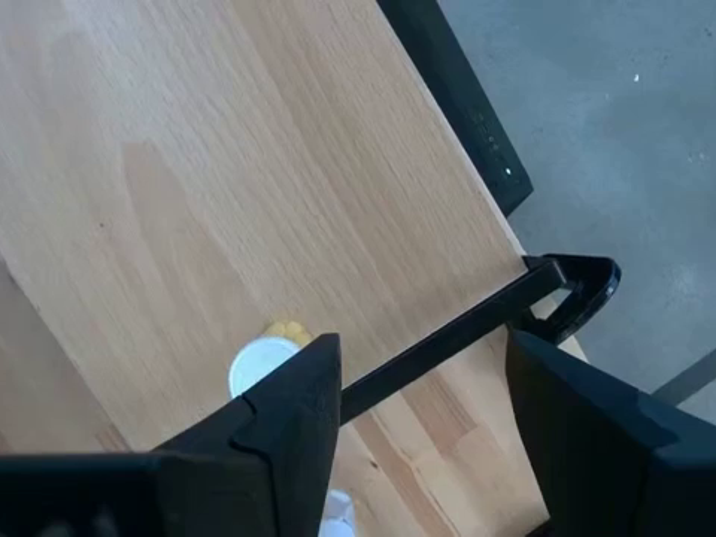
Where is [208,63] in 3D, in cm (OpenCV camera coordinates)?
(-6.5, -8.9, 21.3)

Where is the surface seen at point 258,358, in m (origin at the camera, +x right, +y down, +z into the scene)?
(-0.032, 0.030, 0.160)

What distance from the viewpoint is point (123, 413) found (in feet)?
0.718

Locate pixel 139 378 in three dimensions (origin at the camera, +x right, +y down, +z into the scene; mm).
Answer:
(-96, 49, 219)

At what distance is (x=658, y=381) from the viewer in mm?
1261

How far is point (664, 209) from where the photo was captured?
1240 mm

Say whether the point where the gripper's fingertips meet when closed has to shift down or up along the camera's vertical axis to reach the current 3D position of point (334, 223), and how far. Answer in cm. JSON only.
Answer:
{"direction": "up", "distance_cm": 3.9}

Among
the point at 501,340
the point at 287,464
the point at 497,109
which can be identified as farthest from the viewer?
the point at 497,109

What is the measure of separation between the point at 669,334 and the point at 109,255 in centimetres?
142.4

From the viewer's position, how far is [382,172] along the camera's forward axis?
0.221 metres

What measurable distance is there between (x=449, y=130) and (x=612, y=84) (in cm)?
123.7

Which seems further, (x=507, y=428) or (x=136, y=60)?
(x=507, y=428)

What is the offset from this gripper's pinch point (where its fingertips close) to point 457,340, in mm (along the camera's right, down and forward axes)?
(23, 10, 82)

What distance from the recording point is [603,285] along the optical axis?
0.334 metres

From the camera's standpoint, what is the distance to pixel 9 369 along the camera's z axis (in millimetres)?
356

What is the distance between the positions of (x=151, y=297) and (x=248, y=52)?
0.116 meters

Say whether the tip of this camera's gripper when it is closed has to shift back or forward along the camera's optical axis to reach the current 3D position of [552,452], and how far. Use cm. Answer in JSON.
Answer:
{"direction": "back", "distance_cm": 2.6}

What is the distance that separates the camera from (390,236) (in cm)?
22.2

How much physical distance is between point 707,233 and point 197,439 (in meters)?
1.543

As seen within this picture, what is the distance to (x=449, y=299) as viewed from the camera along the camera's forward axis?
0.224 m

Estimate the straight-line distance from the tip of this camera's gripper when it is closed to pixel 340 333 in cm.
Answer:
11.7

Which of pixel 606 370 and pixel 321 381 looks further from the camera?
pixel 606 370

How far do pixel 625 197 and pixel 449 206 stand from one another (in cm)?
121.6

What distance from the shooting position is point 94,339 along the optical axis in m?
0.217

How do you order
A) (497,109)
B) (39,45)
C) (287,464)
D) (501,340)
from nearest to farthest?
(287,464) → (39,45) → (501,340) → (497,109)

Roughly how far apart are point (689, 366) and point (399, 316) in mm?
1399

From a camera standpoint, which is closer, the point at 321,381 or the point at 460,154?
the point at 321,381
